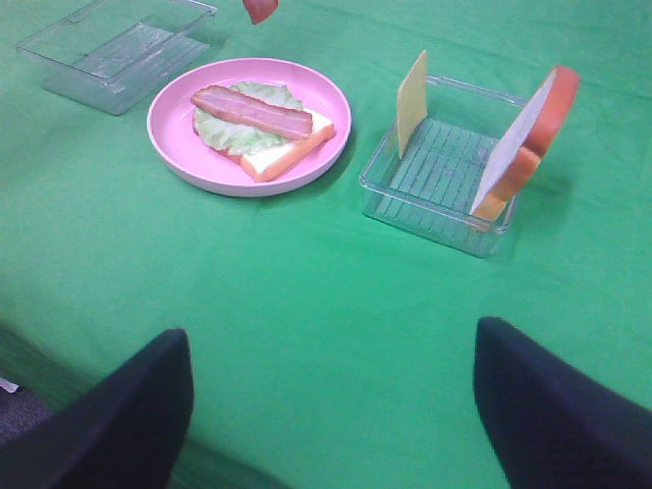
Q1. Are my fingertips within 0.31 m of the plate at (196, 162)?
A1. No.

